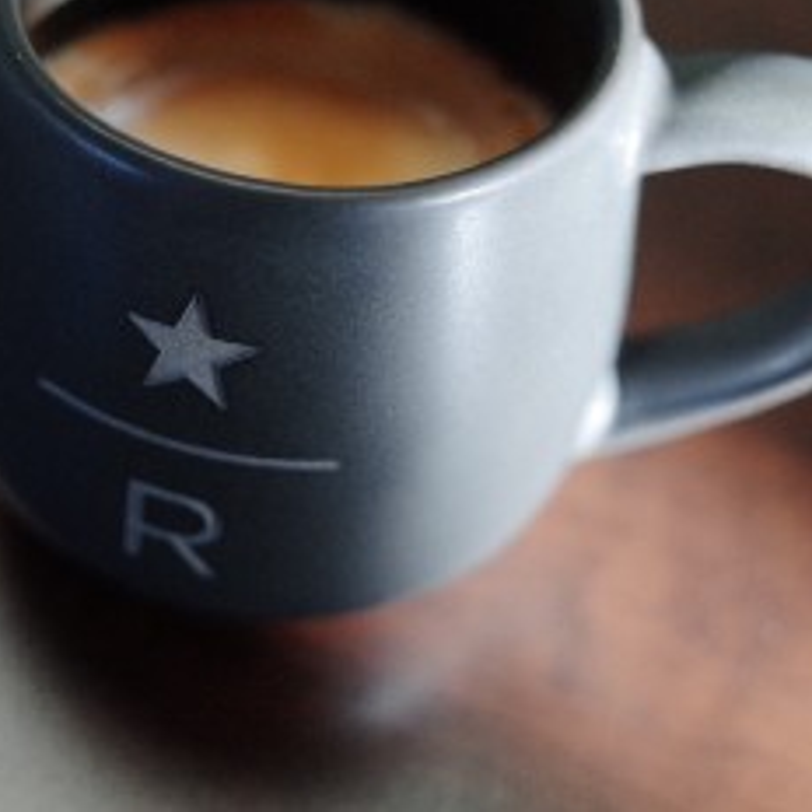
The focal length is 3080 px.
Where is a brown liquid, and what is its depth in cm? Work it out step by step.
Location: (299, 89)
Edges: (47, 64), (547, 117)
Size in pixels = √((547 − 47)² + (117 − 64)²) = 503 px
True size ≈ 6.2 cm
Depth = focal length × true size ÷ size in pixels = 3080 × 6.2 ÷ 503 = 38.0 cm
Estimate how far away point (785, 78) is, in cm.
32.4
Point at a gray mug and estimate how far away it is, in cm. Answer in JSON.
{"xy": [376, 295], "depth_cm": 30.6}
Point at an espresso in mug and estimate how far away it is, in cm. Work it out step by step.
Location: (337, 36)
Edges: (50, 64), (603, 8)
Size in pixels = √((603 − 50)² + (64 − 8)²) = 556 px
True size ≈ 6.7 cm
Depth = focal length × true size ÷ size in pixels = 3080 × 6.7 ÷ 556 = 37.1 cm
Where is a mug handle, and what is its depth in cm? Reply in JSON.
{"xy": [810, 309], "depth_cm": 34.0}
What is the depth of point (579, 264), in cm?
31.8
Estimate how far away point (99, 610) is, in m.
0.347
